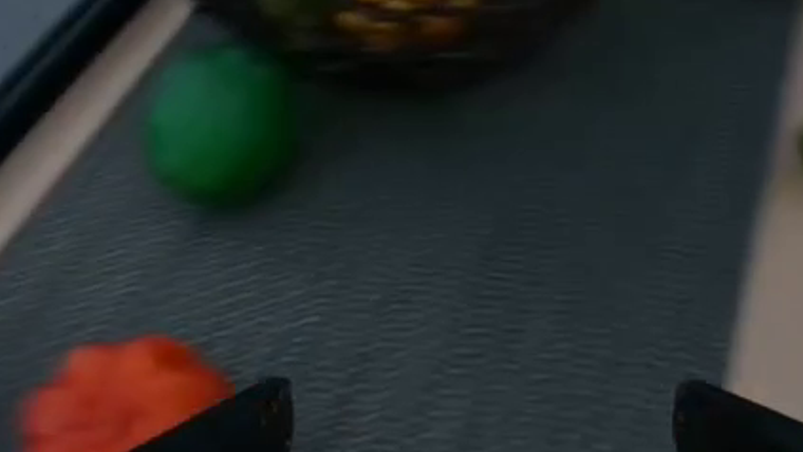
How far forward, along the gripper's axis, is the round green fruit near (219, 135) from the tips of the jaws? Roughly 190 mm.
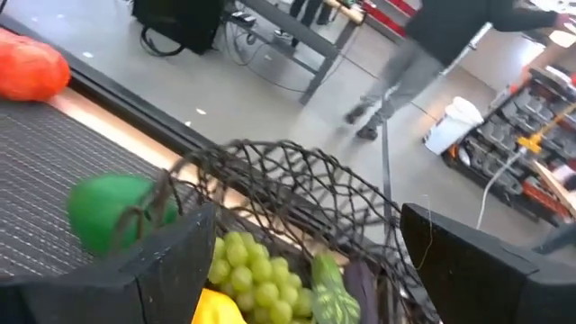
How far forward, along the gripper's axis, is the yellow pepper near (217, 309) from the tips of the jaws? Roughly 60 mm.
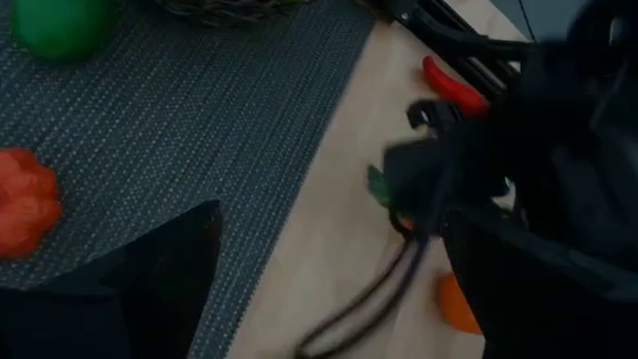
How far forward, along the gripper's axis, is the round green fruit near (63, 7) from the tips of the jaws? Roughly 203 mm.
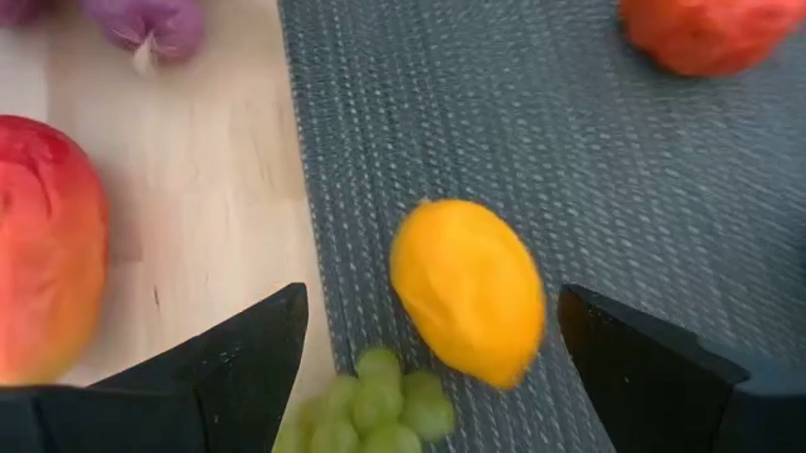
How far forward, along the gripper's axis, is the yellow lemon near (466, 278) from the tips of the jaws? Roughly 36 mm.
